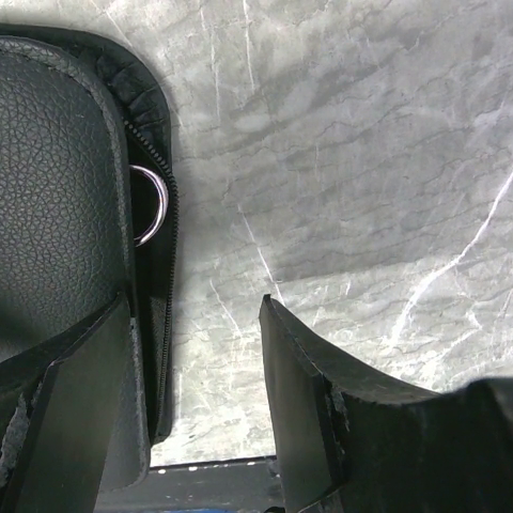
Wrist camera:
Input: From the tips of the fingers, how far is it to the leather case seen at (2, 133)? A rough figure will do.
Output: 8 cm
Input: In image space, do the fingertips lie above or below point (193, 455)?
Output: above
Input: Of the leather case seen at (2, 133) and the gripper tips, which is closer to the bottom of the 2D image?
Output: the gripper tips
